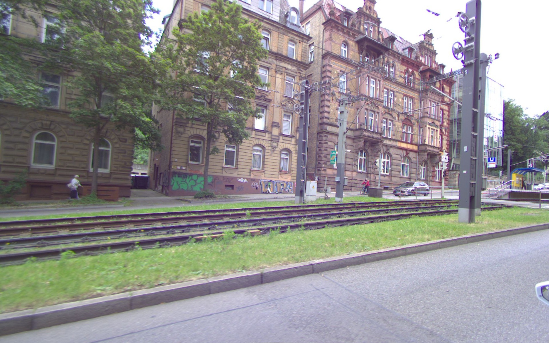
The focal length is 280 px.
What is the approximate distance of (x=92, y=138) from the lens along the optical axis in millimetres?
15961

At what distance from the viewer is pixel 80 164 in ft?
61.0

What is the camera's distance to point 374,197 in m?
19.6

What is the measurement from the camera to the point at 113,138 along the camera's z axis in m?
19.6

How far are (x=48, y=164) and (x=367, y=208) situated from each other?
19384 mm

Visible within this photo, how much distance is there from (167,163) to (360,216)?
17.4 m

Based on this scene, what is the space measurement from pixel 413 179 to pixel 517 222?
32584 millimetres

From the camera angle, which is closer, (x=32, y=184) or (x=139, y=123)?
(x=139, y=123)

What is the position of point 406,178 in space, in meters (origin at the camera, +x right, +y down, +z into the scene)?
(17.63, 0.68, 38.20)

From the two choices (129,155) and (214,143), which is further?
(214,143)

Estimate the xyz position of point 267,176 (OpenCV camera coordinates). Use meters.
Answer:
(-0.82, 0.30, 26.27)

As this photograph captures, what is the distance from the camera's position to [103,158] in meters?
19.5

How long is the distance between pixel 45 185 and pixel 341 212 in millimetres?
18517

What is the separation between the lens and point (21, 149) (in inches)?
671

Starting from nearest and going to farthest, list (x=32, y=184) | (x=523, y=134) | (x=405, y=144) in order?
(x=32, y=184), (x=405, y=144), (x=523, y=134)

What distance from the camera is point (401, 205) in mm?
15144

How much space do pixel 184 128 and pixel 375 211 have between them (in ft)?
53.0

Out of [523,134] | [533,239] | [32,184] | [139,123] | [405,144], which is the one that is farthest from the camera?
[523,134]

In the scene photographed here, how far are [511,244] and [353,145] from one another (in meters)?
26.4

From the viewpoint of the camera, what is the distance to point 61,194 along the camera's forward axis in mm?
18013

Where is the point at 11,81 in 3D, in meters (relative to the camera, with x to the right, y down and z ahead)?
(-11.44, -3.80, 12.13)

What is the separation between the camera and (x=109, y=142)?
772 inches
